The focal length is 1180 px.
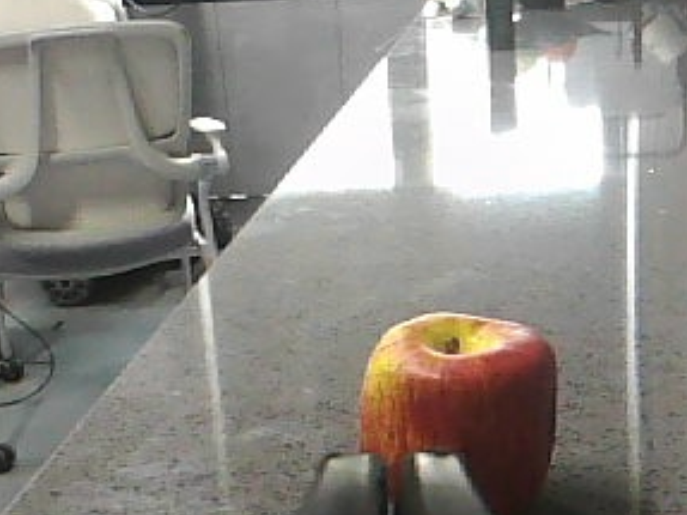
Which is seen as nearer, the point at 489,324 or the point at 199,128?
the point at 489,324

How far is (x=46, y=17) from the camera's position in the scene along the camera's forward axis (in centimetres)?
256.0

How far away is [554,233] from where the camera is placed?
2.471ft

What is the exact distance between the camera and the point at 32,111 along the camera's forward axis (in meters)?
2.235

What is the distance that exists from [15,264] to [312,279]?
1.831 m

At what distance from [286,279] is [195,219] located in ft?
6.228

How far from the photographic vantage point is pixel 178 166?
93.91 inches

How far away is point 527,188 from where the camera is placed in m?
0.872

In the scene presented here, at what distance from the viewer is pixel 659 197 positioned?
818mm

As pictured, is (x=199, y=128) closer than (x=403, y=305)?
No

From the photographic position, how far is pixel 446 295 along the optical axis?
0.645m

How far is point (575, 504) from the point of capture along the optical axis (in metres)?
0.409

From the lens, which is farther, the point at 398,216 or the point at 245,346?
the point at 398,216

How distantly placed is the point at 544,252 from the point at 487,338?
1.048 ft

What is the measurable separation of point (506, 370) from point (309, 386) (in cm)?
17.8

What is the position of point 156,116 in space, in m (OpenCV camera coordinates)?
(-0.372, -0.282, 2.367)

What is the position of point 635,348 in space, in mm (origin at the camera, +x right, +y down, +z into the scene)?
(136, 43, 548)

